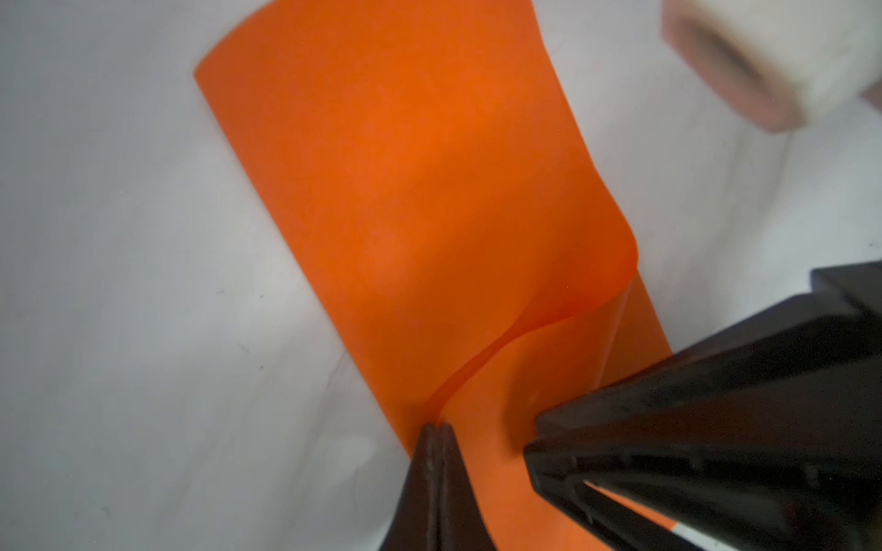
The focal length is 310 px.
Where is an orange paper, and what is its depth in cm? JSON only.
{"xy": [393, 113], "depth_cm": 9.1}
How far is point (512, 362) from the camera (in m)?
0.10
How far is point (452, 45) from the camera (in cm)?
9.4
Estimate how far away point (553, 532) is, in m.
0.11
